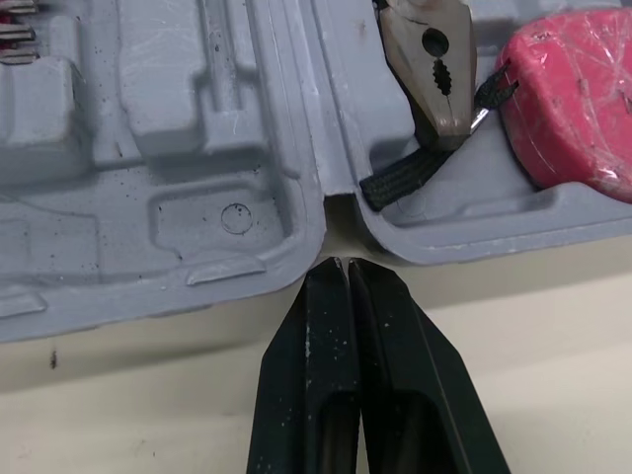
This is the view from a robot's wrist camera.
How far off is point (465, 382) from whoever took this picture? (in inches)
The estimated depth of point (465, 382) from the camera is 2.4 inches.
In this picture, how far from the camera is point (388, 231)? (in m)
The depth of point (388, 231) is 0.086 metres.
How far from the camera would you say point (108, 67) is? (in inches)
The depth of point (108, 67) is 3.8 inches.
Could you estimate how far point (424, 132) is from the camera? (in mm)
From the lens, point (424, 132) is about 96 millimetres away.
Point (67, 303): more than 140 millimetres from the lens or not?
No
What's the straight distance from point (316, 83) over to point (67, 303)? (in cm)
The estimated distance from point (67, 303) to point (316, 83) is 7.3 centimetres.
